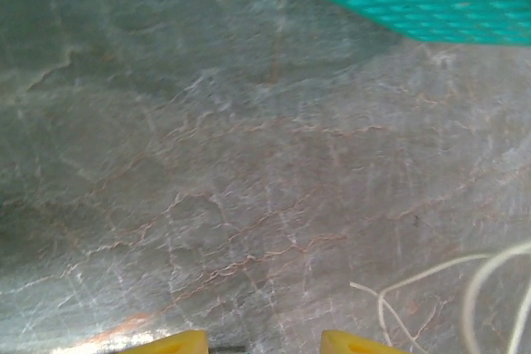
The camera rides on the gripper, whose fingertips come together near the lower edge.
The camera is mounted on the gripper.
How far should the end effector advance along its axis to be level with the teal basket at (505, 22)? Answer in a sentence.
The approach-axis offset between the TCP and the teal basket at (505, 22) is 7.6 cm.
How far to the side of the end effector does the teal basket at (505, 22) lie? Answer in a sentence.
Lining my fingers up with the teal basket at (505, 22) takes a sideways move of 8.6 cm right.
